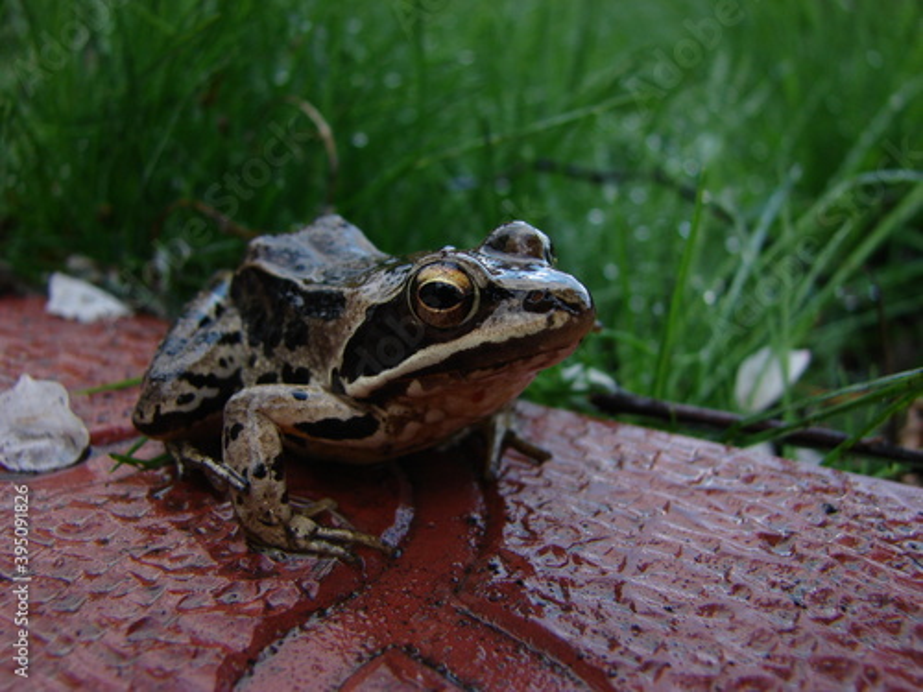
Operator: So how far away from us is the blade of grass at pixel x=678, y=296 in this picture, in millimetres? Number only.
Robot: 175
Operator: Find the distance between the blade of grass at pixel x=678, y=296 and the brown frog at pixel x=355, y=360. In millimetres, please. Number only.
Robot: 53
